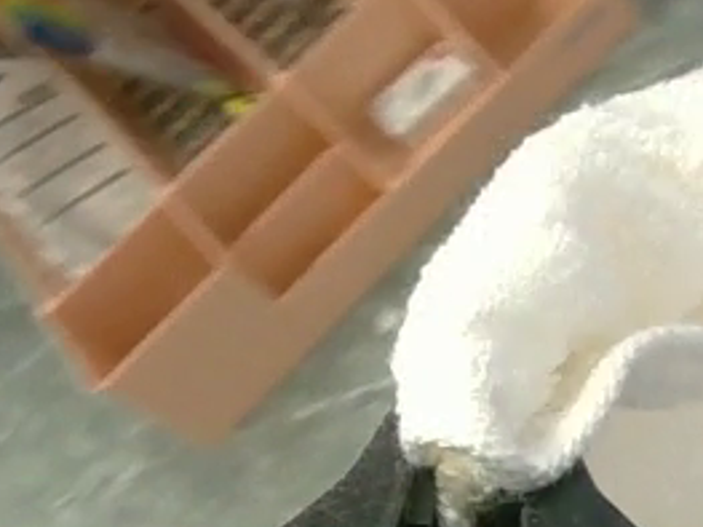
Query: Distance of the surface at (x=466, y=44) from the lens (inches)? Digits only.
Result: 23
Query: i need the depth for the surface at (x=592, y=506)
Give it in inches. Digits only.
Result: 4
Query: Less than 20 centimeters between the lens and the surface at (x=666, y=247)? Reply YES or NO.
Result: YES
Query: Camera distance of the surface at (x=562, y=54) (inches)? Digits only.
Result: 23
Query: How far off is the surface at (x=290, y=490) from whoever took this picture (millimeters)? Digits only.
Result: 582
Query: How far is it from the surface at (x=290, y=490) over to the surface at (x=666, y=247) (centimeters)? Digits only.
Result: 47
